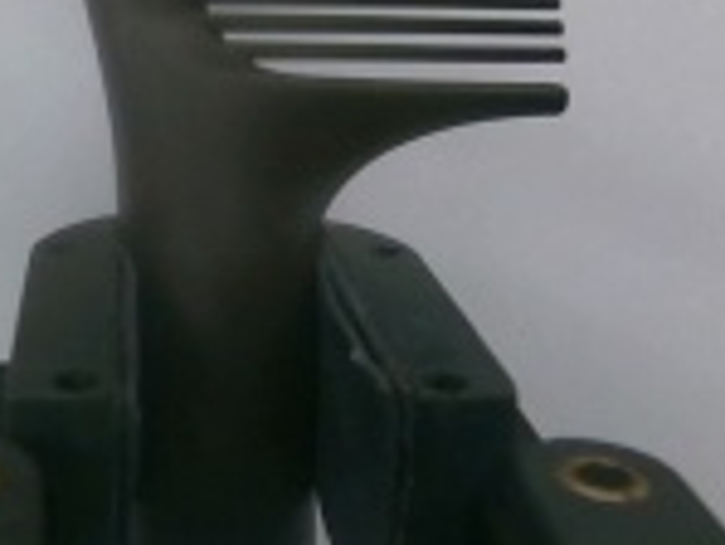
(1) Please tell me the depth of point <630, 377> as seen from the camera. Roughly is fine. Reply in plain English.
Solution: Estimated at 0.20 m.
(2) depth of point <65, 163>
Roughly is fine. Reply in plain English.
Solution: That's 0.21 m.
(3) How far is point <2, 240> from where the picture was taken? Roughly is fine. Reply in plain English.
Solution: About 0.20 m.
(4) camera to point <615, 60> distance pls
Roughly is fine. Reply in plain English.
Solution: Approximately 0.24 m.
(5) Between point <630, 377> and point <498, 333>, how far is it? Roughly is fine. Reply in plain English.
Solution: Just about 0.02 m.
